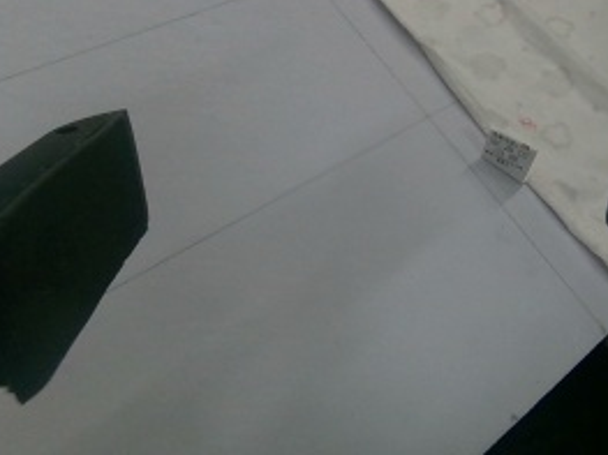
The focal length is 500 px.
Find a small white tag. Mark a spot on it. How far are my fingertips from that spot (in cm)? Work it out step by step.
Where the fingertips would meet: at (364, 156), depth ≈ 10.8 cm
Small white tag: at (507, 151), depth ≈ 19.6 cm
Forward = object depth - fingertip depth = 19.6 - 10.8 = 8.8 cm
Right of the fingertips ≈ 6.0 cm
Down from the fingertips ≈ -0.6 cm
Total distance = √(forward² + right² + down²) = √(8.8² + 6.0² + (-0.6)²) = 10.7 cm
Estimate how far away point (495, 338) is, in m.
0.17
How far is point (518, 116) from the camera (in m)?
0.22
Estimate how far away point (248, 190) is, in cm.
18.3
